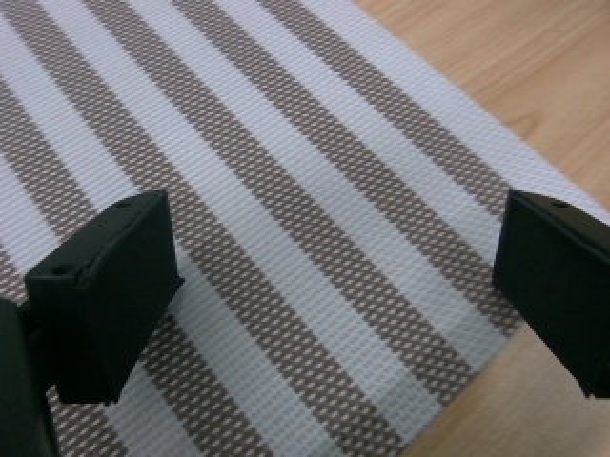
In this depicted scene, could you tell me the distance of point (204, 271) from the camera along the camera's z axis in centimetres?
10.3

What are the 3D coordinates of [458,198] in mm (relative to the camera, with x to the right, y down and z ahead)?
(42, -8, 112)

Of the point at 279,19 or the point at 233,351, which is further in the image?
the point at 279,19

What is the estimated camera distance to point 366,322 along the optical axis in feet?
0.324

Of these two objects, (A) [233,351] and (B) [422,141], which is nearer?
(A) [233,351]

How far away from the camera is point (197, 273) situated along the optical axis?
0.103m

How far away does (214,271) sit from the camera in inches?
4.07

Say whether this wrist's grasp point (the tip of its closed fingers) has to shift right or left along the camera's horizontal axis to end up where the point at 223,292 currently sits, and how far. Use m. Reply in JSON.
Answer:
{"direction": "left", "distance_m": 0.026}

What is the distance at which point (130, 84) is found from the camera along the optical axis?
0.126m

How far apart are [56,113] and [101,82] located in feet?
0.053

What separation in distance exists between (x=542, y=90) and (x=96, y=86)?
13.8 cm

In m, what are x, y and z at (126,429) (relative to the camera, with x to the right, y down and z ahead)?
(-0.038, 0.043, 0.089)

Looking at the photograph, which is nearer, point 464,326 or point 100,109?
point 464,326

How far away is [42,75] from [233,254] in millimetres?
85

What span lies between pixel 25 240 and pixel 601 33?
18.9 centimetres

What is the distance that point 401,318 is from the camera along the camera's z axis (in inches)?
3.90

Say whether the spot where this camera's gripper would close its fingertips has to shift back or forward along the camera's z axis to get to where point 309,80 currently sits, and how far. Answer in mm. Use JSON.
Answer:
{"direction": "forward", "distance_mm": 20}

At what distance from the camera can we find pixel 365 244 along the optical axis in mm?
107

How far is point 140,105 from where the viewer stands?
0.404 ft

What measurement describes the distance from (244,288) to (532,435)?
73mm

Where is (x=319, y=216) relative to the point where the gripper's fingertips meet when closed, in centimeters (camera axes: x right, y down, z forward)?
(-0.3, 0.1, 0.2)

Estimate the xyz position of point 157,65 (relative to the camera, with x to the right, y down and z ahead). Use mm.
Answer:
(-46, -51, 129)

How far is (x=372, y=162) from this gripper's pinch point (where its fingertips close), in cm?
2.1

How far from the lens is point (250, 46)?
133 mm

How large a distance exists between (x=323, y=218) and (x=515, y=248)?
46 millimetres
